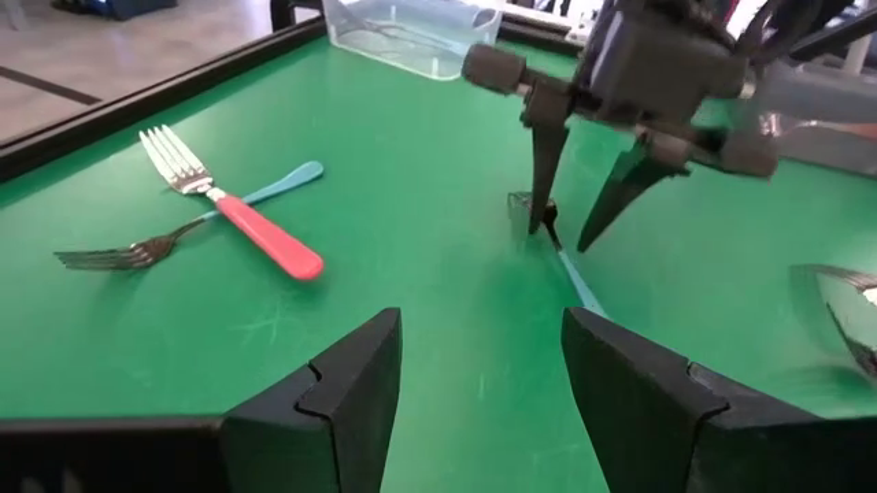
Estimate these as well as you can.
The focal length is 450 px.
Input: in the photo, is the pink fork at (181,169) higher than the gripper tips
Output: yes
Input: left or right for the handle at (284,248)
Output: left
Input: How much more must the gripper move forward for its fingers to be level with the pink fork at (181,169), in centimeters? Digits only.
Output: 22.7
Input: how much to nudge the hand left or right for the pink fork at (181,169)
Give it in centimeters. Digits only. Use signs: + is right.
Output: -20.3
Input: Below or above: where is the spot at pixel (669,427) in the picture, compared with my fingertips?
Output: below
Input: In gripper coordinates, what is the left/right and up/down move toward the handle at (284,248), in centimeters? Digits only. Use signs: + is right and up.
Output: -10.5, -3.3
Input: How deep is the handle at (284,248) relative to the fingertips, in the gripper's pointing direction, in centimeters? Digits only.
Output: 15.1
